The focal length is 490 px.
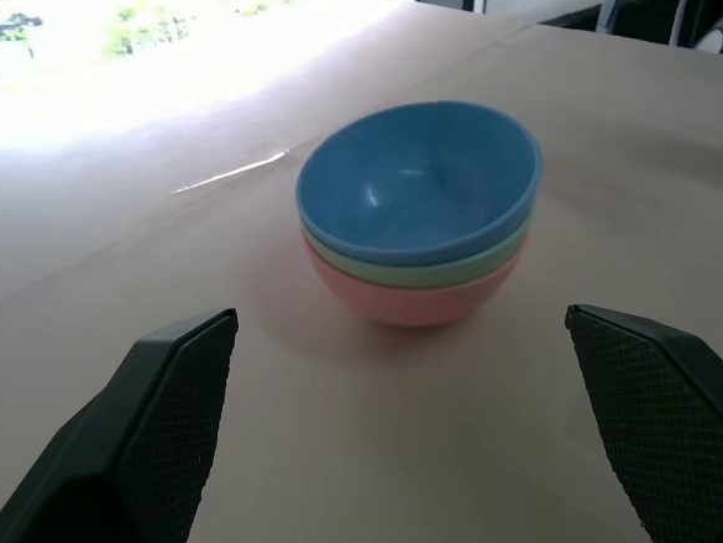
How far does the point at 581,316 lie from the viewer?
9.9 cm

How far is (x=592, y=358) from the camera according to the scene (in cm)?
9.3

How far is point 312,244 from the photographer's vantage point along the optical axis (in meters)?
0.240

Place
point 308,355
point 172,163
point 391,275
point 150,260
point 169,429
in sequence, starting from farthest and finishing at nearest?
point 172,163 > point 150,260 > point 308,355 > point 391,275 > point 169,429

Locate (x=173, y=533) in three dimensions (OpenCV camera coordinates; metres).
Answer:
(-0.027, 0.038, 0.068)

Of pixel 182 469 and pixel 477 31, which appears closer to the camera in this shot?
pixel 182 469

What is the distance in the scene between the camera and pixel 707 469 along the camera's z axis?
2.48 inches

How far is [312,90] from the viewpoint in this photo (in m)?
0.562

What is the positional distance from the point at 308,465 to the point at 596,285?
202 millimetres

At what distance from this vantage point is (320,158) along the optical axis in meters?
0.282

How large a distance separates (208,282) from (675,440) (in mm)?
294

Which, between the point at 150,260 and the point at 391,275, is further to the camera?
the point at 150,260

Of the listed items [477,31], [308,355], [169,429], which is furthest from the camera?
[477,31]

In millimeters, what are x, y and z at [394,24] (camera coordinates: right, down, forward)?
(50, -373, 738)

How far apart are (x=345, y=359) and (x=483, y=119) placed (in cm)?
15.6

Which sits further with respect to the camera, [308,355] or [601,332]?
[308,355]

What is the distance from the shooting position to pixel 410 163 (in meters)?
0.314

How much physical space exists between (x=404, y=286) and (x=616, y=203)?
228mm

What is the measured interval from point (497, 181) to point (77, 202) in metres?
0.343

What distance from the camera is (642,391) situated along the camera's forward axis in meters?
0.077

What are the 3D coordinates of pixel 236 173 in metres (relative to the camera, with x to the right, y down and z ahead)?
(-0.110, -0.086, 0.431)

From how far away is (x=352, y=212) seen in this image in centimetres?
30.2

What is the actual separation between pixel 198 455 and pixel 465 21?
0.783 meters
